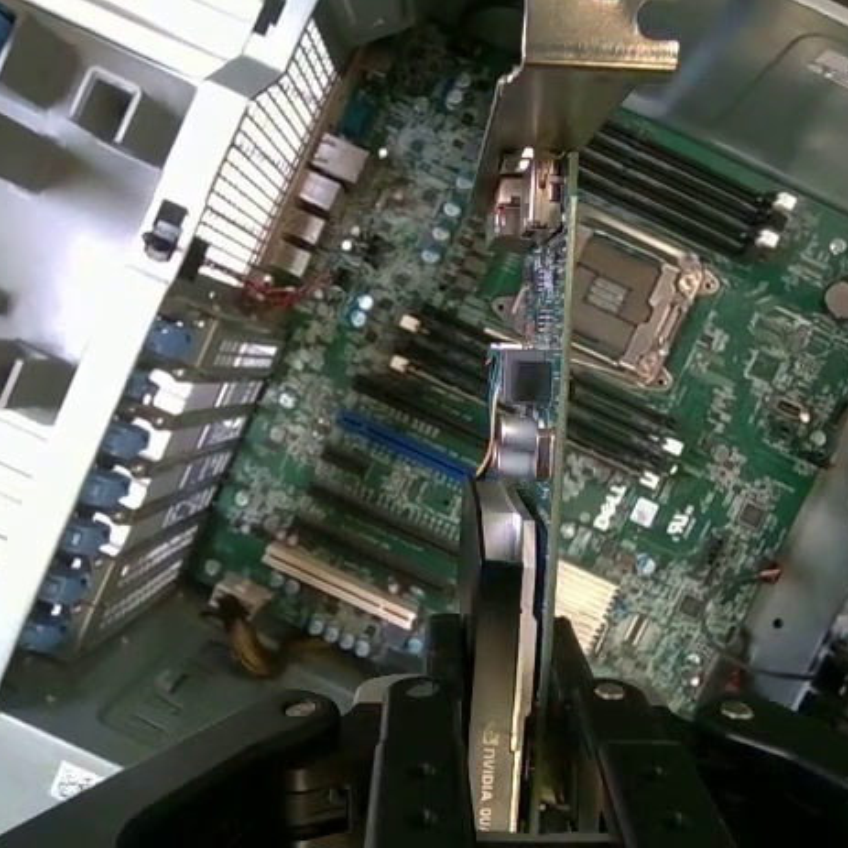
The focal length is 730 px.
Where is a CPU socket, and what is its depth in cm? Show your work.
Pixel: (636, 284)
Opposite edges: (599, 356), (656, 237)
Apparent size = sqrt((656 - 599)**2 + (356 - 237)**2) = 132 px
True size ~ 6.8 cm
Depth = focal length * true size / apparent size = 730 * 6.8 / 132 = 37.6 cm
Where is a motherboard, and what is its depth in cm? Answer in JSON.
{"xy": [729, 303], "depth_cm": 37.6}
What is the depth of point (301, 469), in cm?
38.6
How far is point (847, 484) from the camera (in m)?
0.389
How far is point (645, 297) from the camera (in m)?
0.375
